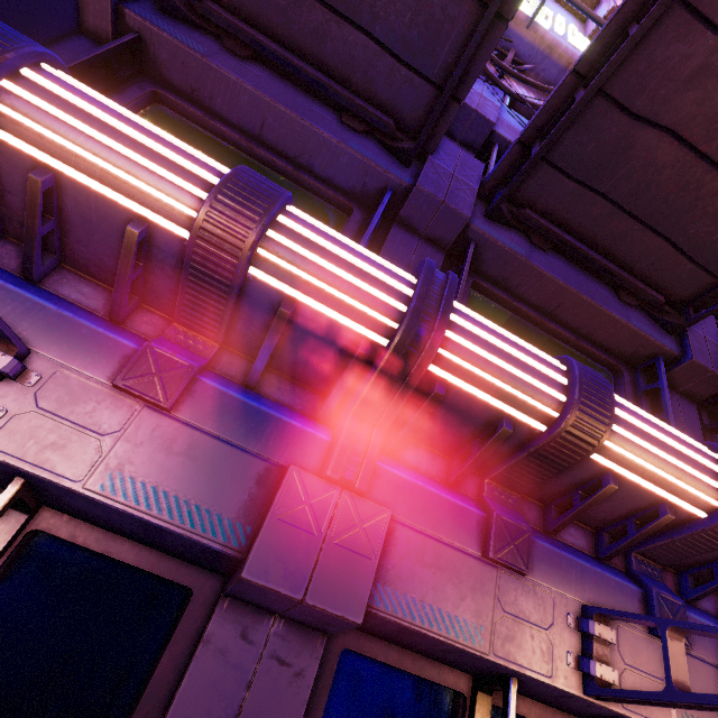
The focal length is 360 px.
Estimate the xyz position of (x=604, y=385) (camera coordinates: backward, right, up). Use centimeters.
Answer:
(-309, 211, -23)

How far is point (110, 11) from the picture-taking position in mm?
4254

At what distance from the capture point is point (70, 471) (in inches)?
88.6

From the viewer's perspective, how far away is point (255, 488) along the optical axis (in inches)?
102

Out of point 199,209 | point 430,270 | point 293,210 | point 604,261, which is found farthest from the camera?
point 604,261

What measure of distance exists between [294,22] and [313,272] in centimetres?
411

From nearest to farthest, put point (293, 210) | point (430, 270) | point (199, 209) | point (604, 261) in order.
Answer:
point (199, 209), point (293, 210), point (430, 270), point (604, 261)

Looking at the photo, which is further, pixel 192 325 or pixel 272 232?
pixel 192 325

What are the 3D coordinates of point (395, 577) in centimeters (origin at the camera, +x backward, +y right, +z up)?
(-270, 27, -164)

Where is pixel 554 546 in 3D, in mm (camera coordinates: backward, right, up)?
(-3320, 1811, -1738)

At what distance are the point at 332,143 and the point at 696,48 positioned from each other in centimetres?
399

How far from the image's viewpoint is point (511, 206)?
5281mm

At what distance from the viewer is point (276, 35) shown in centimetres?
467

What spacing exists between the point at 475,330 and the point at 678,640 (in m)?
2.63

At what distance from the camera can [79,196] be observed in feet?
8.29

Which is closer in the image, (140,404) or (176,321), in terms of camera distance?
(140,404)

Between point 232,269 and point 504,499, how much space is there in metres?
3.13

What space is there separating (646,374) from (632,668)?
4.50 metres

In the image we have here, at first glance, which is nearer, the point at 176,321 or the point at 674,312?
the point at 176,321

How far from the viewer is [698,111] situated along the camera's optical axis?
13.3ft

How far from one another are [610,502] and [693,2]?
4.90 m

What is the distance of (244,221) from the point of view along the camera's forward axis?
8.04 feet

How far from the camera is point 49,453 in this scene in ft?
7.38
